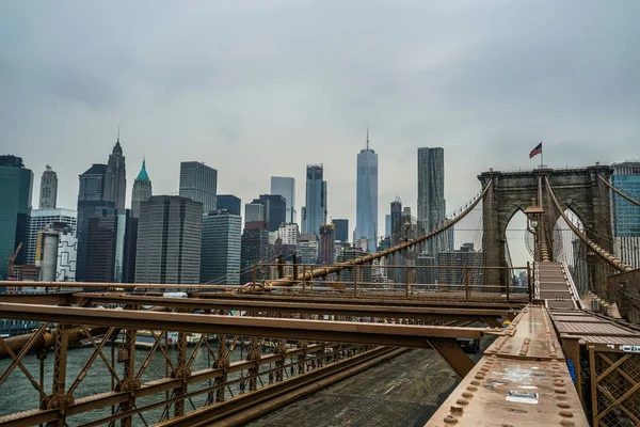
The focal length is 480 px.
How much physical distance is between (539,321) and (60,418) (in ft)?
32.9

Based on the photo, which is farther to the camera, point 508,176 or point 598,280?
point 508,176

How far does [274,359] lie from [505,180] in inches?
1857

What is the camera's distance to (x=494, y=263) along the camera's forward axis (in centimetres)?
5500

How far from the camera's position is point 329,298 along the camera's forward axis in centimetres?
1703

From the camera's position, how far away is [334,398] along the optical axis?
19609 millimetres

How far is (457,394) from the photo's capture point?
111 inches

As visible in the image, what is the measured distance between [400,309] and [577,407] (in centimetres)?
850

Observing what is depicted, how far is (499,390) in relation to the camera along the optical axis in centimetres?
298

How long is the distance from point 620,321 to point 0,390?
61319 mm

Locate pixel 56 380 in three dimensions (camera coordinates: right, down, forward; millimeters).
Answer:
(-5842, 3694, 10719)

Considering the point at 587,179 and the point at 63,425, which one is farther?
the point at 587,179

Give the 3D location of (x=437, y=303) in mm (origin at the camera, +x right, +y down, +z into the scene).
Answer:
(3621, 2769, 14883)

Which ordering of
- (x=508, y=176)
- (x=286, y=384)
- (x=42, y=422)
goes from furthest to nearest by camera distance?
1. (x=508, y=176)
2. (x=286, y=384)
3. (x=42, y=422)

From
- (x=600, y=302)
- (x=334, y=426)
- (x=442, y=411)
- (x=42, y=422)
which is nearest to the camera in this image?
(x=442, y=411)

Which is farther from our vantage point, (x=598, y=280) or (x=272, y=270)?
(x=598, y=280)

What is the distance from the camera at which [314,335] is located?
631 cm

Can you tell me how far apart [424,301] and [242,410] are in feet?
23.4

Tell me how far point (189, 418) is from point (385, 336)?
32.3ft

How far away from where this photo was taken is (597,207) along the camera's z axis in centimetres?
5344

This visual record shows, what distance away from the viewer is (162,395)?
52.5m

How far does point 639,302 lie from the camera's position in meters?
15.6

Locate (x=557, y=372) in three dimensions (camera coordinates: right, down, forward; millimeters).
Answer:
(1753, 1170, 3578)
